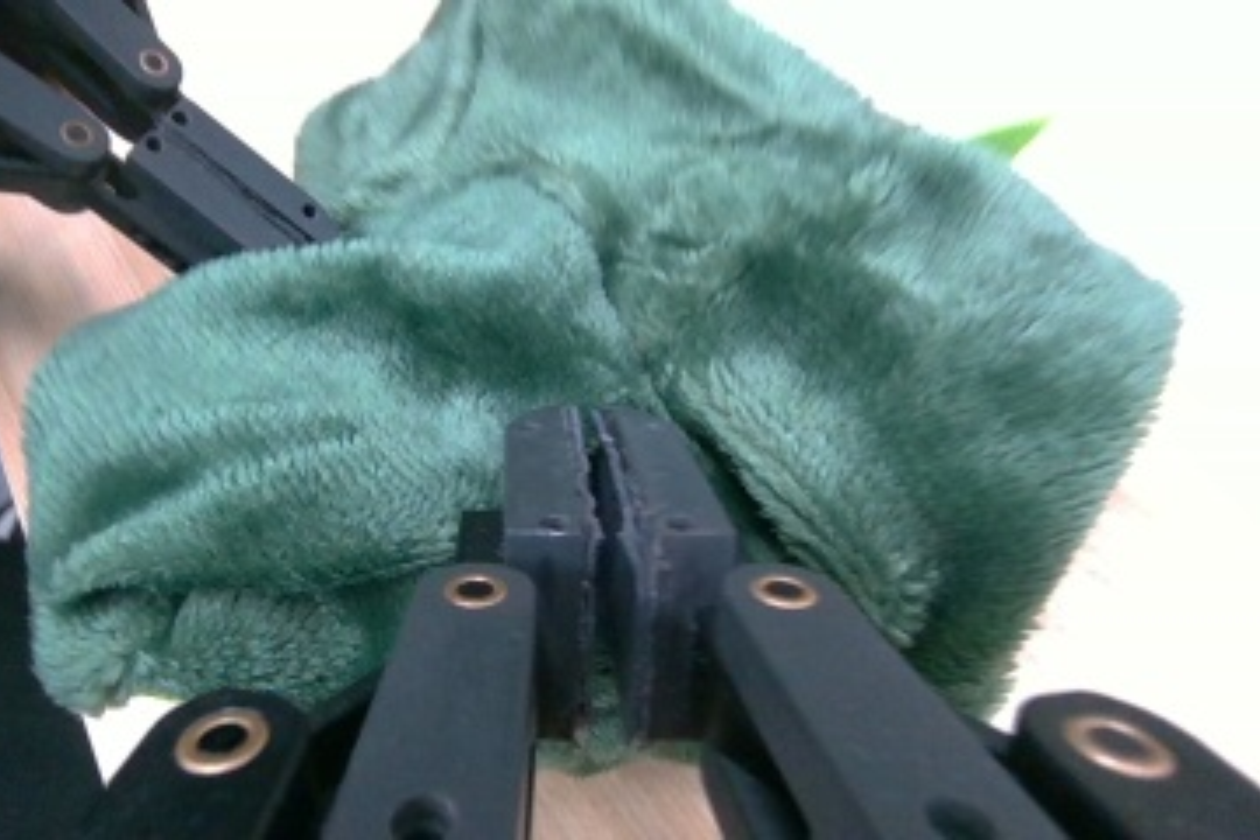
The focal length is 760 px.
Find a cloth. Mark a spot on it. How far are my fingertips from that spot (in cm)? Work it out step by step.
Where the fingertips would meet: pixel (580, 463), depth: about 11.2 cm
Cloth: pixel (656, 295), depth: about 10.6 cm
Forward = object depth - fingertip depth = 10.6 - 11.2 = -0.6 cm
Right of the fingertips: about 1.0 cm
Down from the fingertips: about -2.4 cm
Straight-line distance = sqrt(forward^2 + right^2 + down^2) = sqrt((-0.6)^2 + 1.0^2 + (-2.4)^2) = 2.7 cm
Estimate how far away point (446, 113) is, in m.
0.152
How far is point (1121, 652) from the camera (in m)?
0.118
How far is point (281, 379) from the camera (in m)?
0.098
